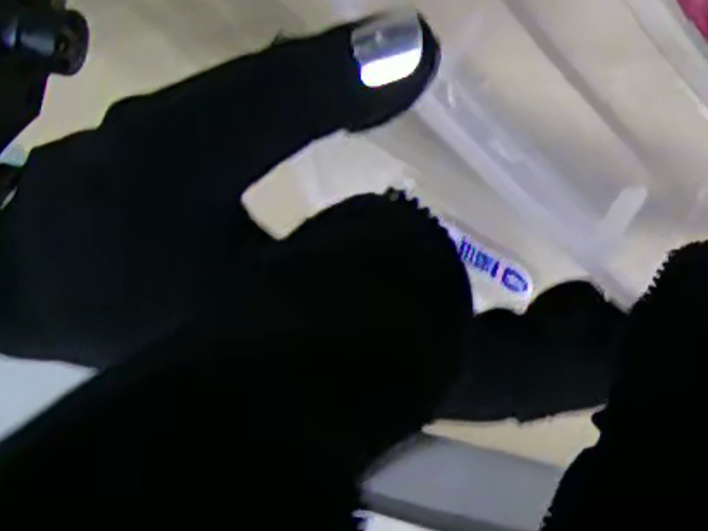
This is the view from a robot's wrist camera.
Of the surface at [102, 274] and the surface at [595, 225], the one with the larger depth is the surface at [595, 225].
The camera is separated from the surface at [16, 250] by 253 millimeters.
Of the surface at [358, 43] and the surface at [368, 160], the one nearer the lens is the surface at [358, 43].
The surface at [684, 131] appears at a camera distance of 284 millimeters.
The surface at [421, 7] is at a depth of 320 millimeters.
